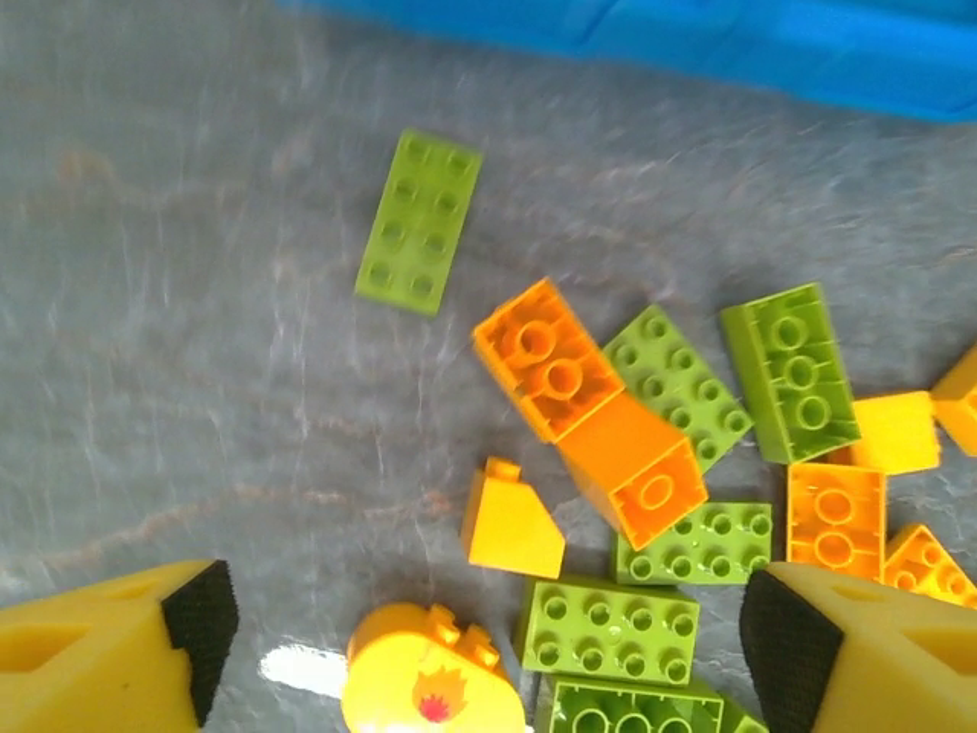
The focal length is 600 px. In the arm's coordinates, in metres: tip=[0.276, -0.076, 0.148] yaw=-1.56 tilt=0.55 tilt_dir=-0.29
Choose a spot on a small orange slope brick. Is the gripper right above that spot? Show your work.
Small orange slope brick: pixel (510, 521)
Spot straight below the gripper: (429, 484)
Offset right in the image ≈ 0.025 m
Offset up in the image ≈ -0.009 m
Image right, in the arm's axes = (cos(yaw), sin(yaw)) = (cos(-1.56), sin(-1.56)) = (0.011, -1.000)
Image up, in the arm's axes = (-sin(yaw), cos(yaw)) = (1.000, 0.011)
Move = offset right * image right + offset up * image up = 0.025 * (0.011, -1.000) + (-0.009) * (1.000, 0.011) = (-0.009, -0.025) m
Target = tip + move = (0.276, -0.076) + (-0.009, -0.025) = (0.267, -0.101) m
Length of the move = sqrt((-0.009)^2 + (-0.025)^2) = 0.027 m
Lined up (within 0.02 m)? 0.027 >= 0.02, so no
